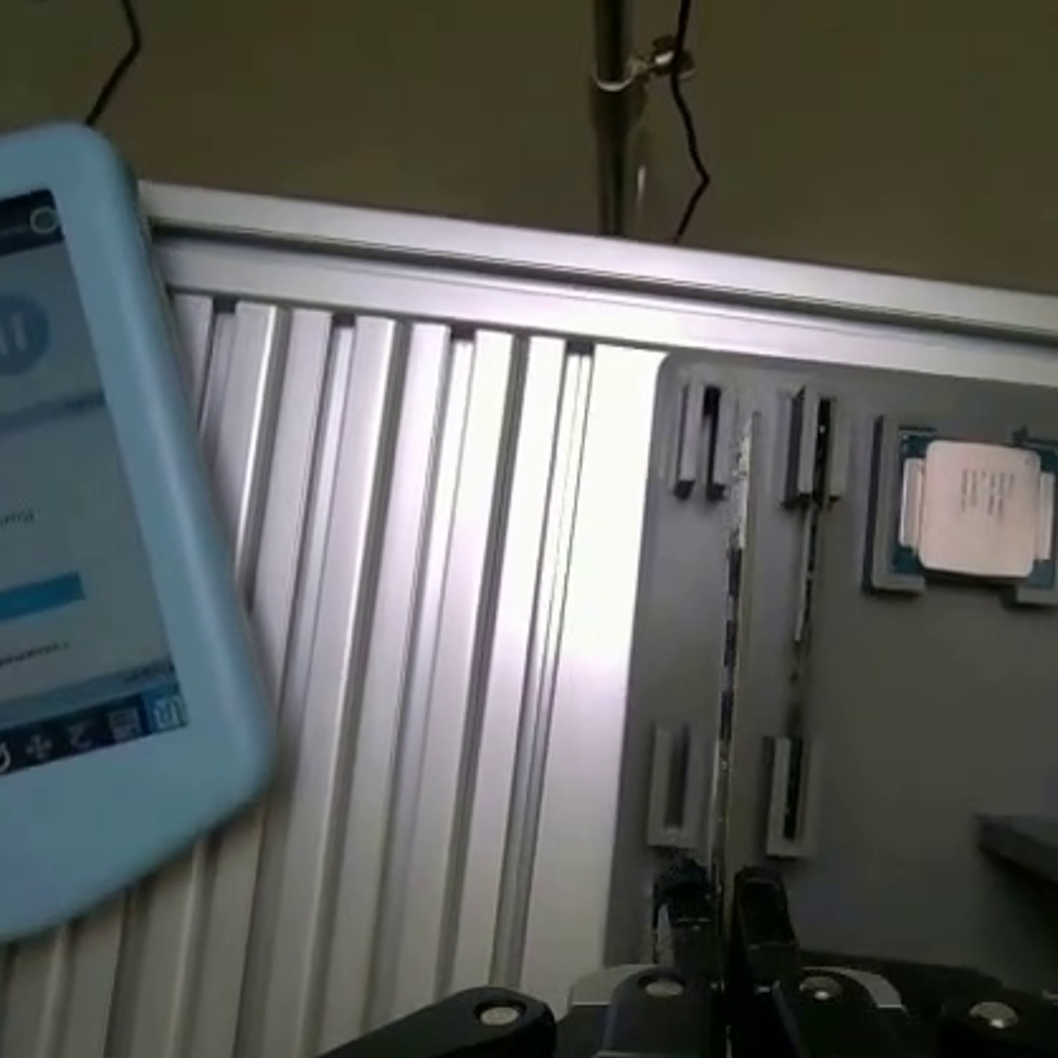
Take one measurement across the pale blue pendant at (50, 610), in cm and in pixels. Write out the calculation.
Actual span ≈ 23.1 cm
Opposite edges: (50, 125), (50, 927)
Apparent span = 927 − 125 = 802 px
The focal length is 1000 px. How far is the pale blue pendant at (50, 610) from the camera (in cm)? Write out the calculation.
Depth = focal length × actual span ÷ apparent span = 1000 × 23.1 ÷ 802 = 28.8 cm
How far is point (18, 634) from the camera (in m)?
0.287
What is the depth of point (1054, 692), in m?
0.325
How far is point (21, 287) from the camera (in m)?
0.287
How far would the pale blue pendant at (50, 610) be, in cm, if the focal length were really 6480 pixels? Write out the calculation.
Depth = focal length × actual span ÷ apparent span = 6480 × 23.1 ÷ 802 = 186.6 cm
